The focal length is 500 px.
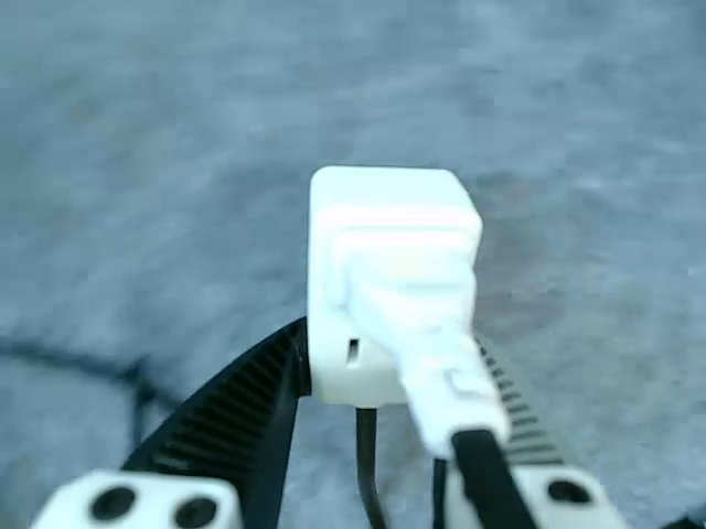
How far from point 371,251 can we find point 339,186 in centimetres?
1.6

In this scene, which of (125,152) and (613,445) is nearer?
(125,152)

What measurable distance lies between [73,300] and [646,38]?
0.150m

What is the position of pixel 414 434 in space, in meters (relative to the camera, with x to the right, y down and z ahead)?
(0.019, 0.053, 0.156)

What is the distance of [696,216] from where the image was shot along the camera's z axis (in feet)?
0.406

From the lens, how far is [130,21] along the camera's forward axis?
4.01 inches

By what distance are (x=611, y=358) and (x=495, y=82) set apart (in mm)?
87

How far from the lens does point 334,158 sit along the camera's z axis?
0.380 ft

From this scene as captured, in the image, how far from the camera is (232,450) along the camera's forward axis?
8.8cm

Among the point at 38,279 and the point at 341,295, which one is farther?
the point at 38,279

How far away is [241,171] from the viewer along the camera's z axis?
4.61 inches

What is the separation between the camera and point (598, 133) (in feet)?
0.374

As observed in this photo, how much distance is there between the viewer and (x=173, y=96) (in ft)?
0.358

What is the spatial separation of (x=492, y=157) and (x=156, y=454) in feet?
0.304

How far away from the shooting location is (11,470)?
0.527ft

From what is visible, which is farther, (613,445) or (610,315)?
(613,445)

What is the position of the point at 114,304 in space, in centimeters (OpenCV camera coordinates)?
(-6.3, 1.1, 13.3)
